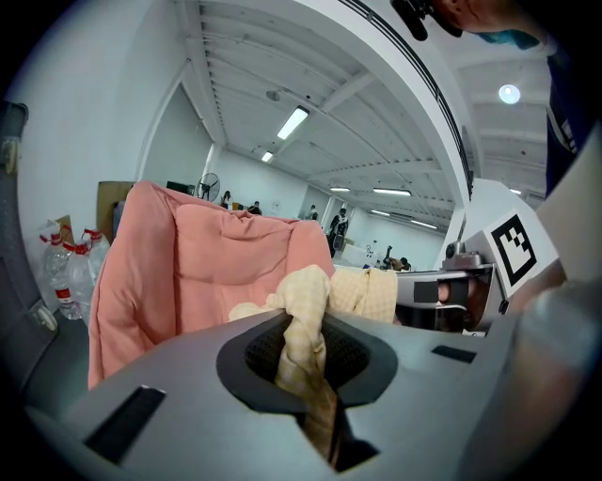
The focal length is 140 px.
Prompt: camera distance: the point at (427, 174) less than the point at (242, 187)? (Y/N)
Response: Y

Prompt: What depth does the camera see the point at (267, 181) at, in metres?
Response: 4.78

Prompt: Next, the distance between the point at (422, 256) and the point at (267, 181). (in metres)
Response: 6.81

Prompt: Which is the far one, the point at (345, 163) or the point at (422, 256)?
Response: point at (422, 256)

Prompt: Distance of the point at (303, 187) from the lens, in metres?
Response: 5.03

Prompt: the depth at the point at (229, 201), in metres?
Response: 4.65

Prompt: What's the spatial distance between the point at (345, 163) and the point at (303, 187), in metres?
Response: 1.77

